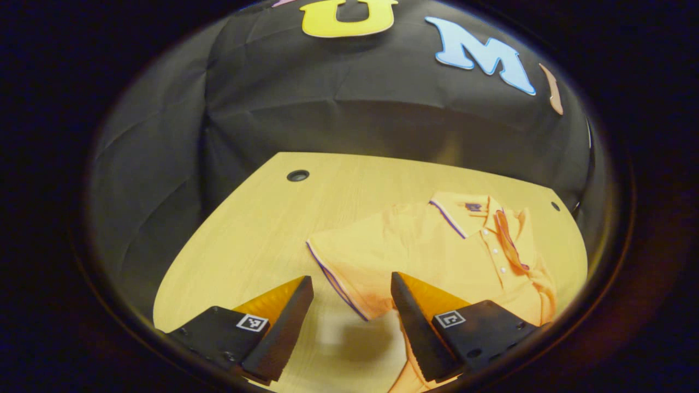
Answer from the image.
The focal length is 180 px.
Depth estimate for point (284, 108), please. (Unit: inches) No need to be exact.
19
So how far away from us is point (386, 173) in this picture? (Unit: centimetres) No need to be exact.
45
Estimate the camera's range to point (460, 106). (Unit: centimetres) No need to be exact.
38
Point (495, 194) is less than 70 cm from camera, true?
Yes.
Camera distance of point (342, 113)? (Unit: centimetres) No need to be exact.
47
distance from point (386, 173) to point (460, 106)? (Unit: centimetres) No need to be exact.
35
